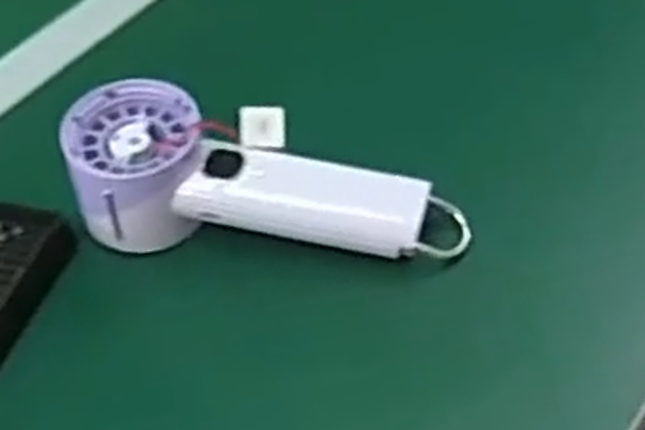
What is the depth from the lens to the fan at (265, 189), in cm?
51.4
